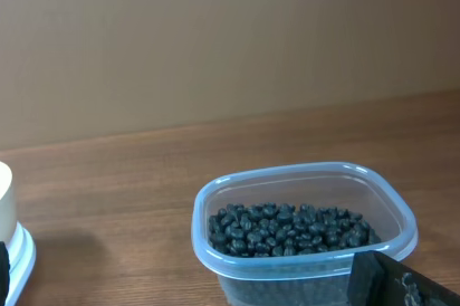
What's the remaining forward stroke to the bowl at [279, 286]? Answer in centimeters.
11.6 centimeters
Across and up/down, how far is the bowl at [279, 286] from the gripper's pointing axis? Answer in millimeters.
66 millimeters to the right, 133 millimeters down
